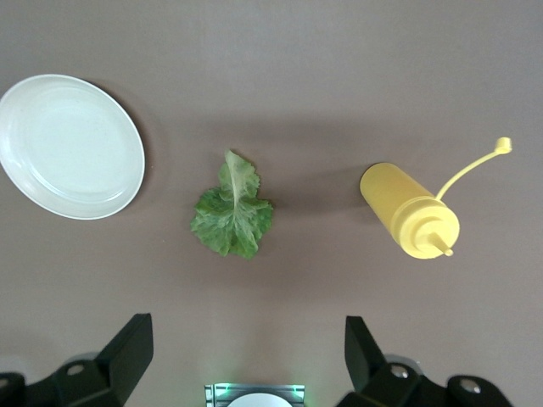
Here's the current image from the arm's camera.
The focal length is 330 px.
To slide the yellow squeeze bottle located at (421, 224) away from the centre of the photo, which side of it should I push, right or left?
left
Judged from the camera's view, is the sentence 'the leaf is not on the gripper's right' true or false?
true
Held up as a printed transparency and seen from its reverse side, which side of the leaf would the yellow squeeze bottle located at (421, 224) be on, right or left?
left
